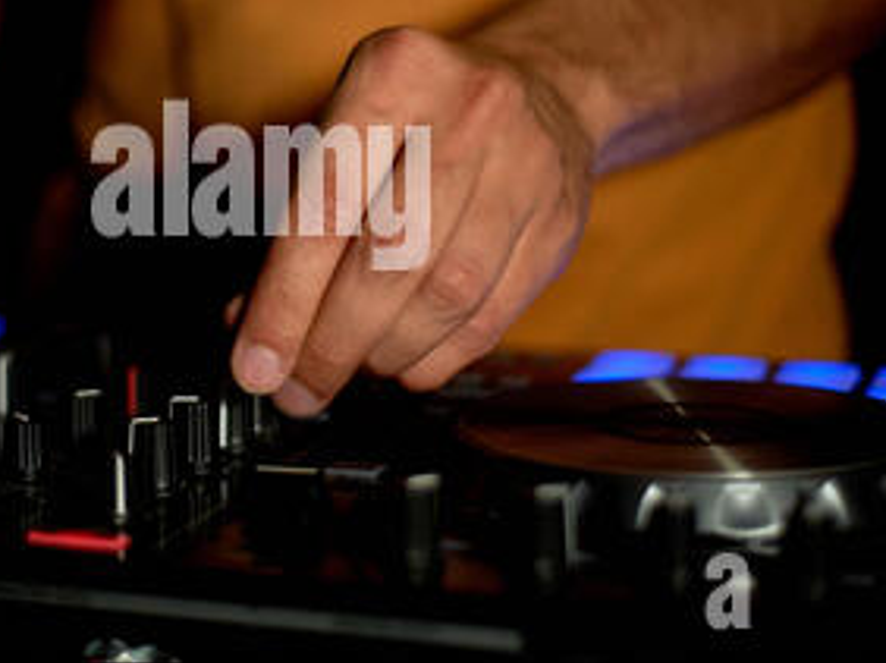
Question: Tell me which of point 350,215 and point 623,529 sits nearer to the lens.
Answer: Point 623,529

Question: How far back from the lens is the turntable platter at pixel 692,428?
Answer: 0.567 m

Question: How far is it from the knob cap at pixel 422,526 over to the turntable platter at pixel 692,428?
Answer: 0.102 m

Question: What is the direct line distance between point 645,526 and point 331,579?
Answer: 0.074 m

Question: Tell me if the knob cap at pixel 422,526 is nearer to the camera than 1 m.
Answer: Yes

